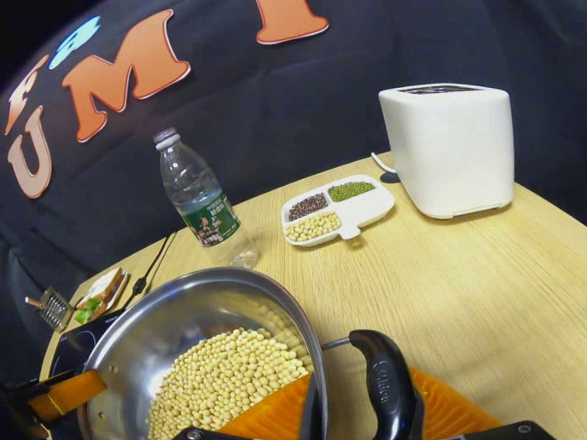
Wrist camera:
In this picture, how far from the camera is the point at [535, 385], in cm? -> 8.7 cm
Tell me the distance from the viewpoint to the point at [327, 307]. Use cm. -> 24.1 cm
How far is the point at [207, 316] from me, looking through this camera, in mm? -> 244 mm
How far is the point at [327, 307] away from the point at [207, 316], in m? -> 0.118 m
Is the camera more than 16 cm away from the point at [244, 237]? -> yes
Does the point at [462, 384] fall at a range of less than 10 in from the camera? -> yes
